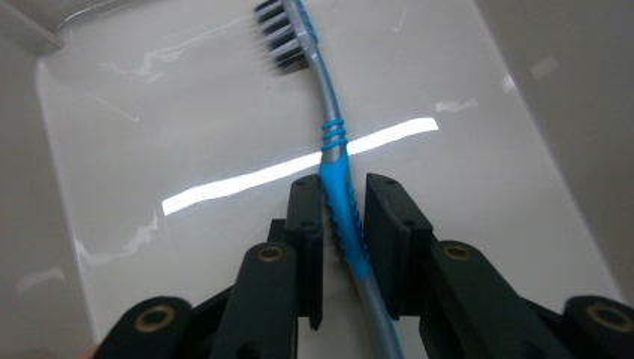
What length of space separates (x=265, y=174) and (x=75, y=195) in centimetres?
7.2

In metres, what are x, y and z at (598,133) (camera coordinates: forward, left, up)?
(0.097, -0.085, 0.014)

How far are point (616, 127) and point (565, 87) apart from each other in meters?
0.019

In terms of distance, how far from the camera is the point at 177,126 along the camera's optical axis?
0.404 feet

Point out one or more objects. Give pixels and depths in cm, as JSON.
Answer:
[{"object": "toothbrush", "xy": [338, 186], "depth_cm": 9.6}]

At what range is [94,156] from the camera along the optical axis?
0.404 feet

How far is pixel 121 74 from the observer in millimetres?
128

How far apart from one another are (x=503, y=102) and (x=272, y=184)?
90 mm

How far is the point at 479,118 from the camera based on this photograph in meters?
0.119

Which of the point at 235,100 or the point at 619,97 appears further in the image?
the point at 235,100

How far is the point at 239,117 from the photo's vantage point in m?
0.122

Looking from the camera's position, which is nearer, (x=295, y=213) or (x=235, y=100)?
(x=295, y=213)

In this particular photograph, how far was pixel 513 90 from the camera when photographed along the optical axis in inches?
4.71

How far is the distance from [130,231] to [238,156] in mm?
48

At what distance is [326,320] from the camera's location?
0.110 metres

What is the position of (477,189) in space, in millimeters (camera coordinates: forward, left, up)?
(115, -57, -3)

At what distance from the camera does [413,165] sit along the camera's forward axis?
0.117 metres
